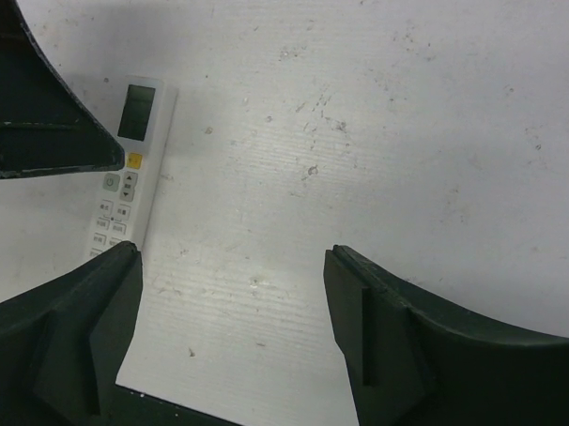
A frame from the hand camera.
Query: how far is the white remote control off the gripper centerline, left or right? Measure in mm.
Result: left by 75 millimetres
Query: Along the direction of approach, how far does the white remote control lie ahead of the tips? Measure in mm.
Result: 101 millimetres
